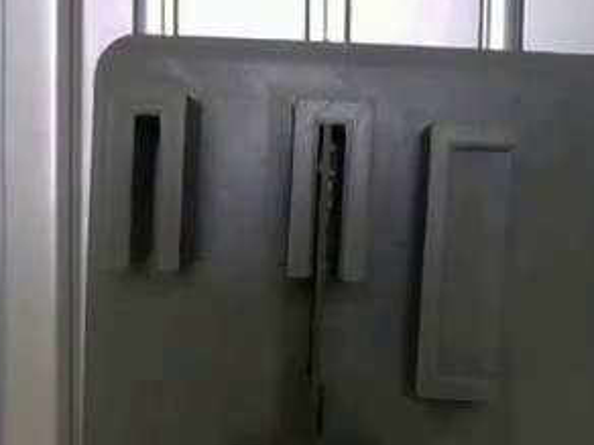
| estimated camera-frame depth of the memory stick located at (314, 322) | 17.5 cm. |
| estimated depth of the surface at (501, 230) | 17.1 cm. |
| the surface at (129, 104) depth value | 15.4 cm. |
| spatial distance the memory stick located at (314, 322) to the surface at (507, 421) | 4.9 cm. |
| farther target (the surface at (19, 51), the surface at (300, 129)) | The surface at (19, 51). |
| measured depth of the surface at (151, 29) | 18.5 cm. |
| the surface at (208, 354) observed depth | 17.9 cm. |
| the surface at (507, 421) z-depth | 18.0 cm. |
